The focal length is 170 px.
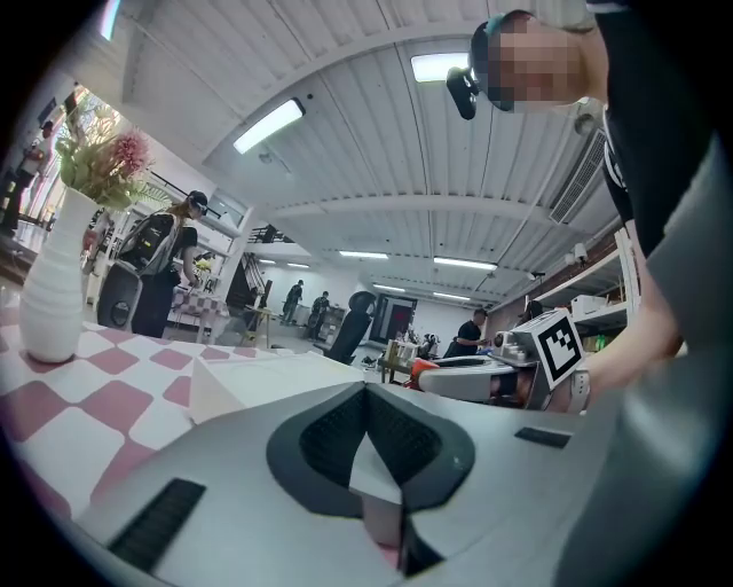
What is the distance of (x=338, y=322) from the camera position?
490.6cm

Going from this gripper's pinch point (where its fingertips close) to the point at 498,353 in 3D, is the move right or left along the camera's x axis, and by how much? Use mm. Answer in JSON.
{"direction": "right", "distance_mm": 165}

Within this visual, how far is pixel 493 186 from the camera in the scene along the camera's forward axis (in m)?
1.725

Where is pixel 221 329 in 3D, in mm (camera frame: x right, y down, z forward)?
(-1555, 402, 1510)

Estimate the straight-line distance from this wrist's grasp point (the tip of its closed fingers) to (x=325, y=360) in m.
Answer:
0.271

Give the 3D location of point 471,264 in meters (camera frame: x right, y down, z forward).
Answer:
(1.972, -0.528, 2.974)

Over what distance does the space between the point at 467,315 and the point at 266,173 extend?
5987 mm

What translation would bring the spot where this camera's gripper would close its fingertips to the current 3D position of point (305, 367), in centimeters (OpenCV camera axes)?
(-11.5, 7.7, 16.7)

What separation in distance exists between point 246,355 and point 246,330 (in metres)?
2.946

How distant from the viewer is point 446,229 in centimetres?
291.2

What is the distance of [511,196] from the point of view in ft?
5.686

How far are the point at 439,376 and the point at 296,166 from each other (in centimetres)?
316.8

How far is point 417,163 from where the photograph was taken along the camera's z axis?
181.3 cm

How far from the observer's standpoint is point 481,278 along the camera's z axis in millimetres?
3976

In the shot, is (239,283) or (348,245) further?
(239,283)

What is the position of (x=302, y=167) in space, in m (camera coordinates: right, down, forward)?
(-0.998, -1.932, 2.264)

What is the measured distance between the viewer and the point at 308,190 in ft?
9.118

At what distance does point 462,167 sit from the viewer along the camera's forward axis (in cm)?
165.9

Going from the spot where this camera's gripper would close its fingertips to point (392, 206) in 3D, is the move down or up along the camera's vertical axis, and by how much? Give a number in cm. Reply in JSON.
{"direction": "up", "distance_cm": 135.9}

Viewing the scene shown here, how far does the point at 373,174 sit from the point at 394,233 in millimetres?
1462

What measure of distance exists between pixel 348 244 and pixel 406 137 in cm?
319.6

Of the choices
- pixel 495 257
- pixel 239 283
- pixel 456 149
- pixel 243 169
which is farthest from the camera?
pixel 239 283

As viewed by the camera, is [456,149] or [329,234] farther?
[329,234]

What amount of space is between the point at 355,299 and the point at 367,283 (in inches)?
156.77

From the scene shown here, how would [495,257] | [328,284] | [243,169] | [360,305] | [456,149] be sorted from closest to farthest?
1. [360,305]
2. [456,149]
3. [243,169]
4. [495,257]
5. [328,284]

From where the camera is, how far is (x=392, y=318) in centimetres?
541.2

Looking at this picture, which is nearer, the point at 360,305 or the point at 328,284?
the point at 360,305
